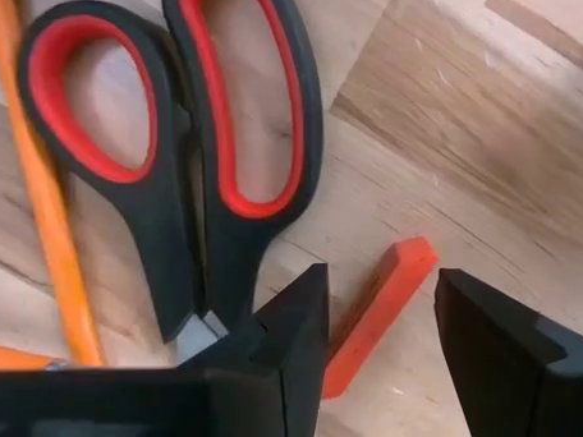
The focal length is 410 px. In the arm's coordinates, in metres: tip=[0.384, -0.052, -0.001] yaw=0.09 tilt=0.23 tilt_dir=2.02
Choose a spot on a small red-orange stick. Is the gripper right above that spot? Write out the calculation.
Small red-orange stick: pixel (377, 311)
Spot straight below the gripper: (389, 274)
Gap right in the image ≈ -0.003 m
Gap up in the image ≈ -0.011 m
Image right, in the arm's axes = (cos(yaw), sin(yaw)) = (cos(0.09), sin(0.09)) = (0.996, 0.090)
Image up, in the arm's axes = (-sin(yaw), cos(yaw)) = (-0.090, 0.996)
Move = gap right × image right + gap up × image up = -0.003 × (0.996, 0.090) + (-0.011) × (-0.090, 0.996) = (-0.002, -0.011) m
Target = tip + move = (0.384, -0.052) + (-0.002, -0.011) = (0.382, -0.063) m
Distance to move = √((-0.002)² + (-0.011)²) = 0.011 m
Lined up (within 0.02 m)? 0.011 < 0.02, so yes
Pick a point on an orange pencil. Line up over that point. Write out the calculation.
Orange pencil: pixel (35, 169)
Spot straight below the gripper: (389, 274)
Gap right in the image ≈ -0.095 m
Gap up in the image ≈ 0.028 m
Image right, in the arm's axes = (cos(yaw), sin(yaw)) = (cos(0.09), sin(0.09)) = (0.996, 0.090)
Image up, in the arm's axes = (-sin(yaw), cos(yaw)) = (-0.090, 0.996)
Move = gap right × image right + gap up × image up = -0.095 × (0.996, 0.090) + 0.028 × (-0.090, 0.996) = (-0.097, 0.019) m
Target = tip + move = (0.384, -0.052) + (-0.097, 0.019) = (0.287, -0.033) m
Distance to move = √((-0.097)² + 0.019²) = 0.099 m
Lined up before moving (within 0.02 m)? 0.099 ≥ 0.02, so no
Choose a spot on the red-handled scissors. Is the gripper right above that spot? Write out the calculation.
Red-handled scissors: pixel (187, 143)
Spot straight below the gripper: (389, 274)
Gap right in the image ≈ -0.053 m
Gap up in the image ≈ 0.034 m
Image right, in the arm's axes = (cos(yaw), sin(yaw)) = (cos(0.09), sin(0.09)) = (0.996, 0.090)
Image up, in the arm's axes = (-sin(yaw), cos(yaw)) = (-0.090, 0.996)
Move = gap right × image right + gap up × image up = -0.053 × (0.996, 0.090) + 0.034 × (-0.090, 0.996) = (-0.056, 0.029) m
Target = tip + move = (0.384, -0.052) + (-0.056, 0.029) = (0.328, -0.023) m
Distance to move = √((-0.056)² + 0.029²) = 0.063 m
Lined up (within 0.02 m)? 0.063 ≥ 0.02, so no
